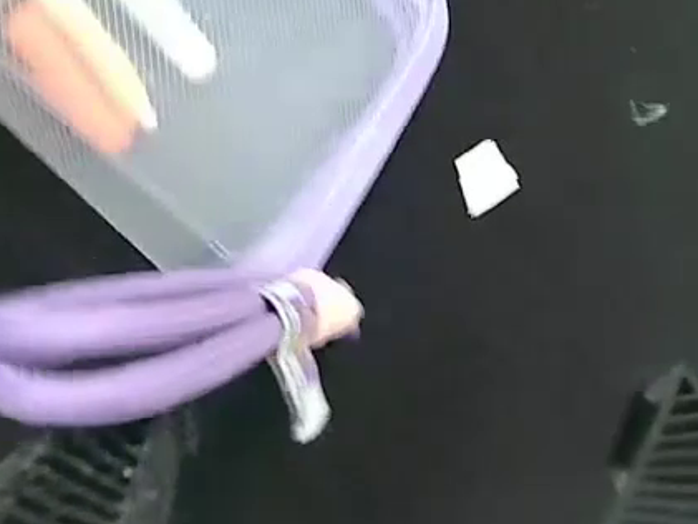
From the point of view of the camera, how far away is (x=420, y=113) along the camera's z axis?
0.27 meters

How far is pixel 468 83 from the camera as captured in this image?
283 millimetres

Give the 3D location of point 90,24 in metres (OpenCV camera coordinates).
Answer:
(-0.069, -0.064, 0.196)

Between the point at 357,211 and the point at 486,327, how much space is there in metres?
0.07

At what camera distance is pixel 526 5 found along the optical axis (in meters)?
0.30

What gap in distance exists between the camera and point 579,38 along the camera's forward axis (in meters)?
0.32

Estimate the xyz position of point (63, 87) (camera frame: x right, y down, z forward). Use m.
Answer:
(-0.075, -0.046, 0.191)

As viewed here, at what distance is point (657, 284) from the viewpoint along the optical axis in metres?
0.34

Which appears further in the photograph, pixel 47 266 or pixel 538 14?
pixel 538 14

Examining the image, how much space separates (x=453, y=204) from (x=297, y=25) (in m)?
0.09

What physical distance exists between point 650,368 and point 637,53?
0.447 ft

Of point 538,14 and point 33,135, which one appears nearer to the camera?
point 33,135

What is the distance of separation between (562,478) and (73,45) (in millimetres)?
234

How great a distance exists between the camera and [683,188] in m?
0.35

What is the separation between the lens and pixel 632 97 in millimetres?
338

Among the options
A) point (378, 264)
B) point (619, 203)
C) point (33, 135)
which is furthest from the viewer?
point (619, 203)

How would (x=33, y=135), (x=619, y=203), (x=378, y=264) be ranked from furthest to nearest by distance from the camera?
(x=619, y=203) → (x=378, y=264) → (x=33, y=135)

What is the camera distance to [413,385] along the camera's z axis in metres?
0.26

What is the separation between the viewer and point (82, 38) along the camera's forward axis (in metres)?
0.19

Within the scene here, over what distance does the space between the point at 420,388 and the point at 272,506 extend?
6.7 cm

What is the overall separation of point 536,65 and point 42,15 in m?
0.19

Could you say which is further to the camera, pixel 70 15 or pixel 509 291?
pixel 509 291

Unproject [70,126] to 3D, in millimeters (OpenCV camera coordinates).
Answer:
(-73, -36, 192)
